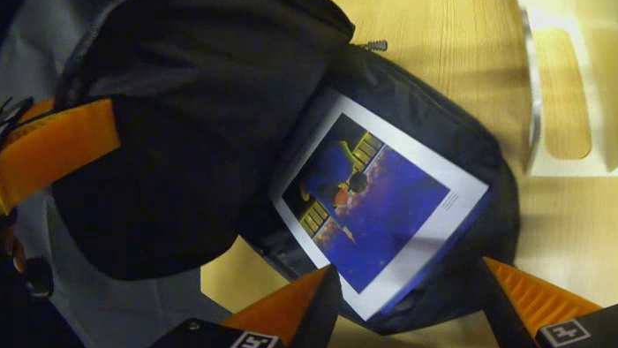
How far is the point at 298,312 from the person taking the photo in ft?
0.345

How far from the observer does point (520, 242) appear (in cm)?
19.7

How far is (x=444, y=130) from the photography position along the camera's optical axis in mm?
222

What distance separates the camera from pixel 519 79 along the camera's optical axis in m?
0.226

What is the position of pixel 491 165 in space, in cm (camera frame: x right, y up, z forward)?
(14.4, 0.6, 19.4)

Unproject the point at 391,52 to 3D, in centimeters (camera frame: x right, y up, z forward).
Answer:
(10.6, 19.2, 34.9)

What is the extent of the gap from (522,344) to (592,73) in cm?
30.7

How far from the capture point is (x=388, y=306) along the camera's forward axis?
0.723ft

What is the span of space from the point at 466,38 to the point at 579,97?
17.0 centimetres

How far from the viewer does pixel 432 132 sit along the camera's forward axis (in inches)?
9.05

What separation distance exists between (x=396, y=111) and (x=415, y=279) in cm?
17.6

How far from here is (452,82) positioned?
0.920 feet

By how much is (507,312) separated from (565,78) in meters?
0.278

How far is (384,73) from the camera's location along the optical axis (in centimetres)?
26.8

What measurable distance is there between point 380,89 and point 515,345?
269 mm

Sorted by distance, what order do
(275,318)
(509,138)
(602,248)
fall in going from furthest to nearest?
(509,138) → (602,248) → (275,318)

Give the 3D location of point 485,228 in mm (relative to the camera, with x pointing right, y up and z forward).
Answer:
(133, -52, 187)

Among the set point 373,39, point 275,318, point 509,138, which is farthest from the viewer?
point 373,39

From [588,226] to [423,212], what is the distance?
159 millimetres

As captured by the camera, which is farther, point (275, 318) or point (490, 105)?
point (490, 105)

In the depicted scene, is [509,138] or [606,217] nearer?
[606,217]

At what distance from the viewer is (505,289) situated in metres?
0.091

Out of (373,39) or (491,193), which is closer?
(491,193)
